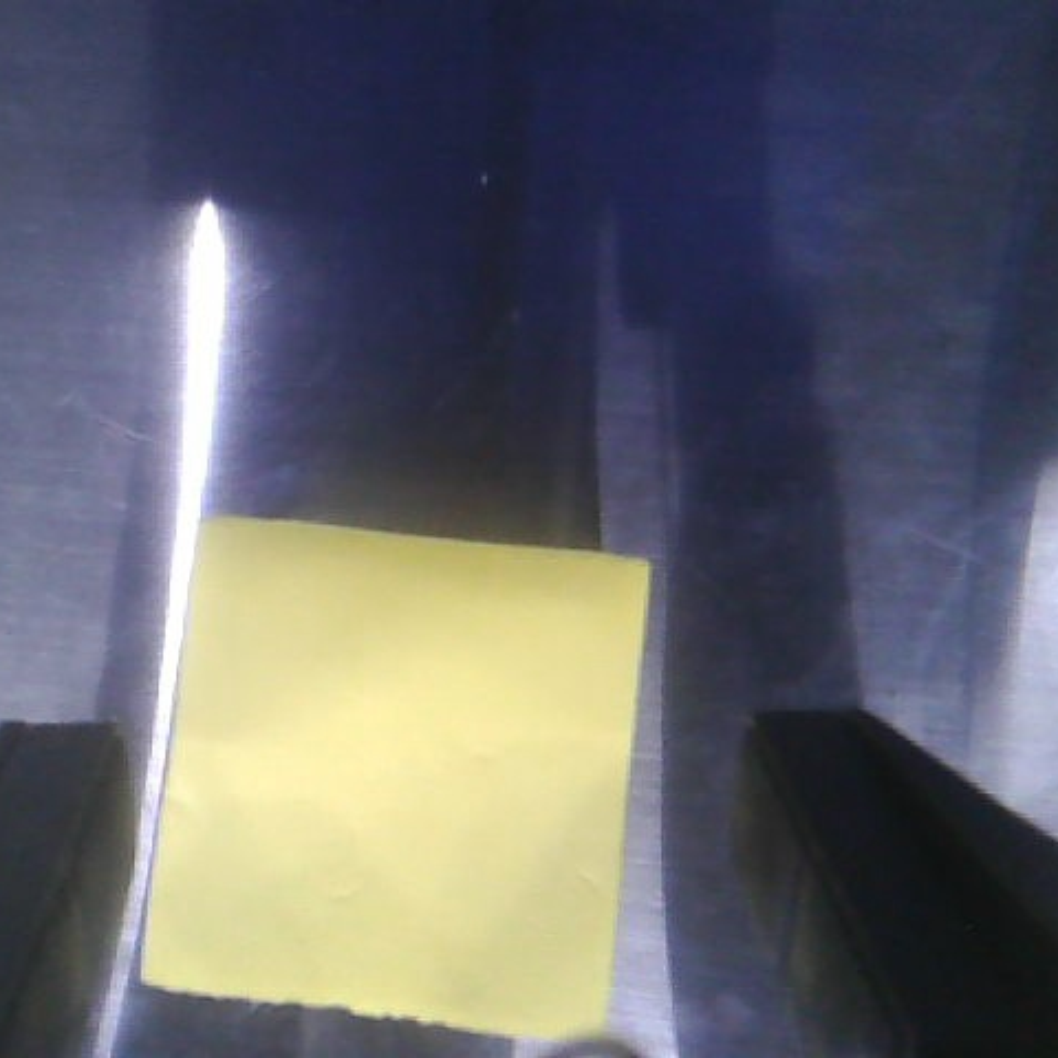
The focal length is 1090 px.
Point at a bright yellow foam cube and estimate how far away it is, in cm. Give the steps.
Location: (402, 772)
Endpoints: (373, 1014), (421, 536)
Size in pixels = sqrt((421 - 373)^2 + (1014 - 536)^2) = 480 px
Physical size: about 6.3 cm
Depth = focal length * physical size / size in pixels = 1090 * 6.3 / 480 = 14.3 cm
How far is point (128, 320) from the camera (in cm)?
21.0
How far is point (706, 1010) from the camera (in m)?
0.197
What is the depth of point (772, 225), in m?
0.205
